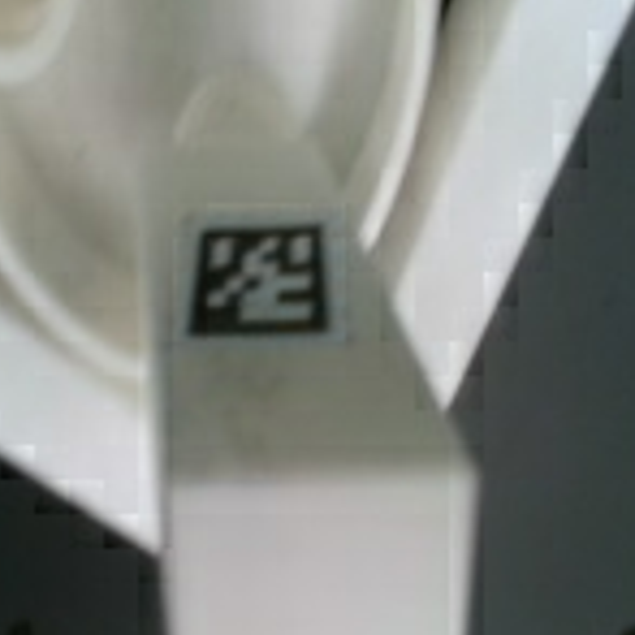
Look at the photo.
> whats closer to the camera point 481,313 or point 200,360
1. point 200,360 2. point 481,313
1
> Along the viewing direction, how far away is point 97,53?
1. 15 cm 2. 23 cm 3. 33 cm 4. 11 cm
1
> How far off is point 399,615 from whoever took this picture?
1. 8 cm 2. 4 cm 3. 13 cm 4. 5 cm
1
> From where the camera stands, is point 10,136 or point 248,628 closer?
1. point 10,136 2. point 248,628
2
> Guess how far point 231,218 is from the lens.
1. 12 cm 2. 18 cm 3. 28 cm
1
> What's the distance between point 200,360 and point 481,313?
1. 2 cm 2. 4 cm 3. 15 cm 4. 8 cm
4
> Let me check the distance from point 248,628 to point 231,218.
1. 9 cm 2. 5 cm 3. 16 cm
2
